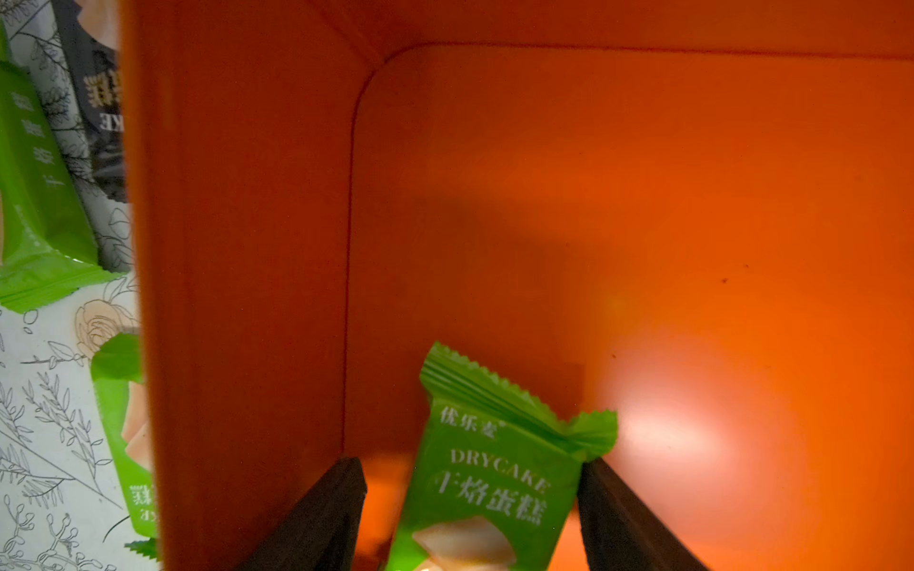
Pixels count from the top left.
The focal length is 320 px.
From fingertips to the green cookie packet at column 496, row 474, what's the distance? Round it. Don't use digits. two centimetres
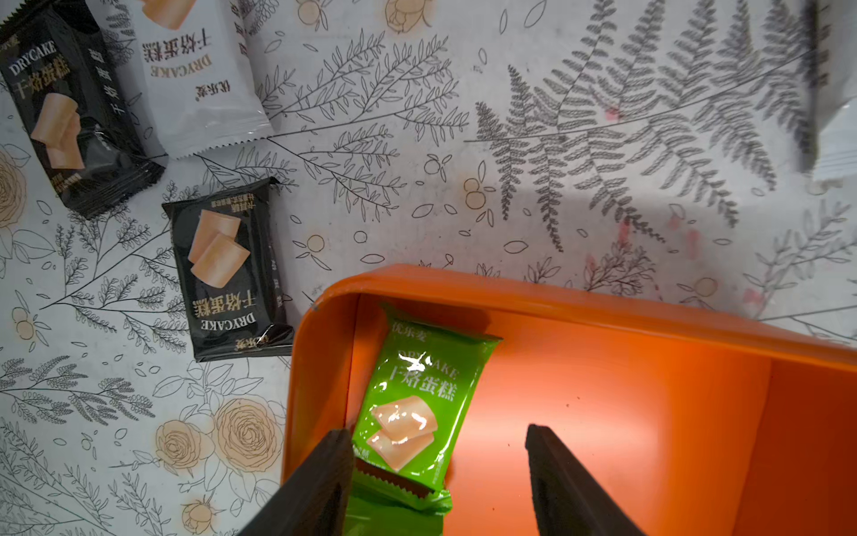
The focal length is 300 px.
From fingertips to the black packet at column 236, row 311, what's the distance? Round it. Don't use digits. eleven centimetres
